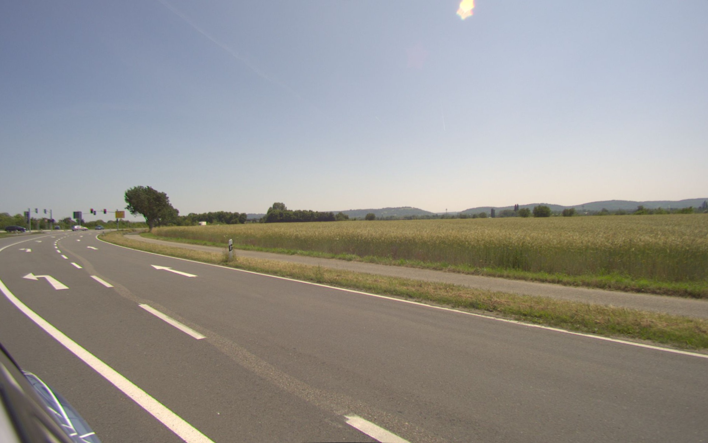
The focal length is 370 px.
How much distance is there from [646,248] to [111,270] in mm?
17467

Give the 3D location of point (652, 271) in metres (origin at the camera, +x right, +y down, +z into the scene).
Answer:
(8.50, 1.40, 10.29)

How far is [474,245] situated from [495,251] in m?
0.85

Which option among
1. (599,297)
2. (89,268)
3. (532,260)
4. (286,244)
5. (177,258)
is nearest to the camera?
(599,297)

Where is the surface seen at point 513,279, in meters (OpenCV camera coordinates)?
(4.91, 1.71, 10.95)

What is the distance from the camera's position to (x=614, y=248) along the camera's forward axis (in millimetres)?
10826

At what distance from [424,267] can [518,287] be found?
4268 mm

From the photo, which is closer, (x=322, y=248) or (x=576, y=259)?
(x=576, y=259)

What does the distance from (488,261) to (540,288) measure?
4100 millimetres

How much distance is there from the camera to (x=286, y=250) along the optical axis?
23.8 metres

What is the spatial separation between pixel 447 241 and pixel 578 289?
21.3 ft

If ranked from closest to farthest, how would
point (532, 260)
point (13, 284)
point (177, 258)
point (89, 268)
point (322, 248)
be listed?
point (13, 284) → point (532, 260) → point (89, 268) → point (177, 258) → point (322, 248)

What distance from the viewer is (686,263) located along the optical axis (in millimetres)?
9813

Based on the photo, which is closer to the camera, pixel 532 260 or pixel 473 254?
pixel 532 260

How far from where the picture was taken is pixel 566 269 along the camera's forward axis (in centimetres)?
1178

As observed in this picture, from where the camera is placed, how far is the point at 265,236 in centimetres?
2639

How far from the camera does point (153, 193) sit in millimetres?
75773

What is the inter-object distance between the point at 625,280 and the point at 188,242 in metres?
34.9

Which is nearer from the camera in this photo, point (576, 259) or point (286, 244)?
point (576, 259)

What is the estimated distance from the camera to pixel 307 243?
882 inches

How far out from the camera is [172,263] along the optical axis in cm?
1640

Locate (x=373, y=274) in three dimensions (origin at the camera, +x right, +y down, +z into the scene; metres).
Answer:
(0.80, 1.70, 11.76)

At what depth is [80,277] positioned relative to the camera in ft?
37.3
